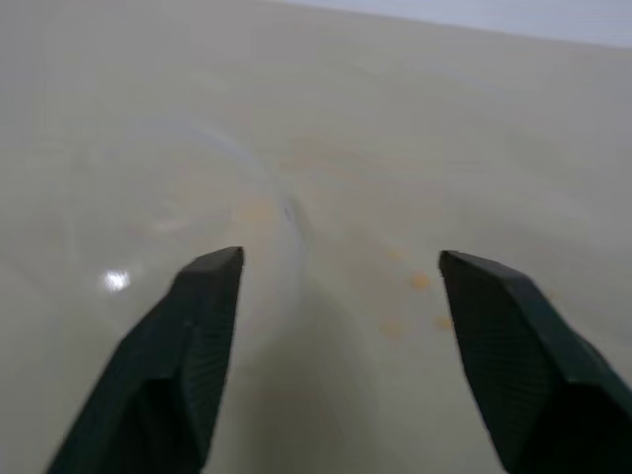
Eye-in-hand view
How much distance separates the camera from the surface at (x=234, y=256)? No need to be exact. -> Relative to the camera, the surface at (x=234, y=256) sits at a depth of 92 mm.
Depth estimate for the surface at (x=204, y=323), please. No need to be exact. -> The camera is separated from the surface at (x=204, y=323) by 67 mm.
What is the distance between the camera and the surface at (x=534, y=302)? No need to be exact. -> The depth of the surface at (x=534, y=302) is 68 mm.
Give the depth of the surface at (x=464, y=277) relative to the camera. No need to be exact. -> The picture puts the surface at (x=464, y=277) at a depth of 88 mm.
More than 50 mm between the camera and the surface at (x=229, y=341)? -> Yes
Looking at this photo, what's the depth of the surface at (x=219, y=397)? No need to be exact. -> The range from the camera to the surface at (x=219, y=397) is 76 mm.
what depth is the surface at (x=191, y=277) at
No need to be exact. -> The z-distance from the camera to the surface at (x=191, y=277) is 76 mm.
